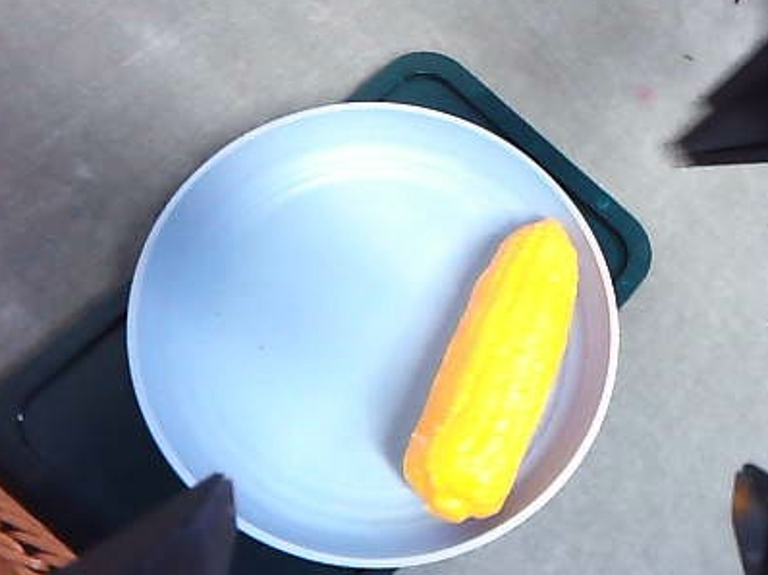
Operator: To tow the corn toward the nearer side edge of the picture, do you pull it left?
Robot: no
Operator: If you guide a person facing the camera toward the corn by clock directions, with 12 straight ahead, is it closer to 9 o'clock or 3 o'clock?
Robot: 9 o'clock
